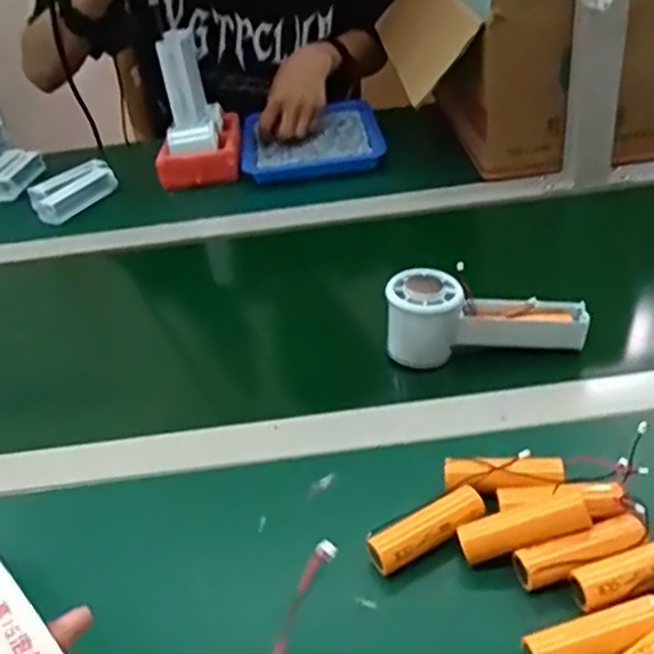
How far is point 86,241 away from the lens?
794 millimetres

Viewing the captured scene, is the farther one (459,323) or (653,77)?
(653,77)

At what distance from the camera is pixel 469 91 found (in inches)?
29.00

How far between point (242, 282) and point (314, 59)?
0.329 m

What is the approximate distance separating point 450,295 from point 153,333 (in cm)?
65.2

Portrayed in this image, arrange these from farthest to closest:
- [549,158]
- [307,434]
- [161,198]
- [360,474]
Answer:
[161,198] → [549,158] → [307,434] → [360,474]

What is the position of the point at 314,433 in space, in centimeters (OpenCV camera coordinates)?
(-0.9, 7.8, 52.3)

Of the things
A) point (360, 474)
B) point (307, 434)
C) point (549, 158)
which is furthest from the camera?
point (549, 158)

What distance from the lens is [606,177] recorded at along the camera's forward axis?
76.7cm

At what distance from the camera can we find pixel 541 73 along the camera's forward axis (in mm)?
733

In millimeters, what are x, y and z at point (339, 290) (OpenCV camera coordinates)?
(20, -57, 1119)

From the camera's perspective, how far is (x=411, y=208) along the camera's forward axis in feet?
2.599

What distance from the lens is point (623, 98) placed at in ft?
2.375

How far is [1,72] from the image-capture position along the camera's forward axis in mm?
935

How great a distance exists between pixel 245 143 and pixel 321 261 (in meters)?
0.229

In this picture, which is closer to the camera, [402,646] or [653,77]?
[402,646]

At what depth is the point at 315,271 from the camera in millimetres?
1088

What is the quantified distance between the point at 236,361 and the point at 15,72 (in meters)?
0.515

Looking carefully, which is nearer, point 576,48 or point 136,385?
point 576,48

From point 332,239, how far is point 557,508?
2.312ft

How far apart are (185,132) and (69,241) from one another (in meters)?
0.187

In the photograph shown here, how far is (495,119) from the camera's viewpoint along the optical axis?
760 millimetres

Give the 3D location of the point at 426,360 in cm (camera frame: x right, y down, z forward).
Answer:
(7.8, 2.6, 55.8)
